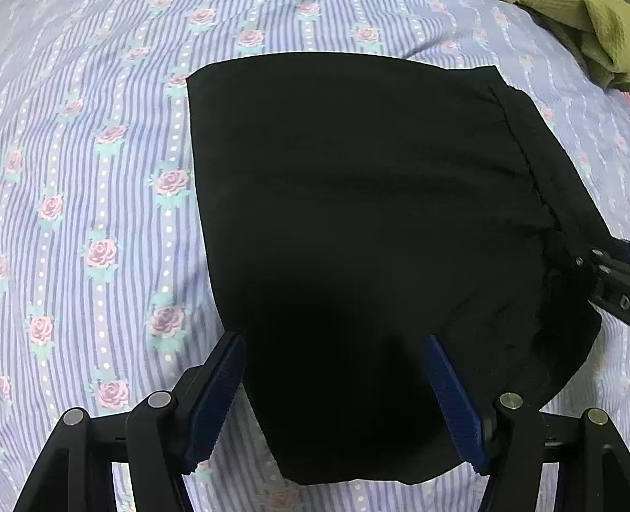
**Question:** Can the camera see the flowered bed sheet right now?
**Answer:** yes

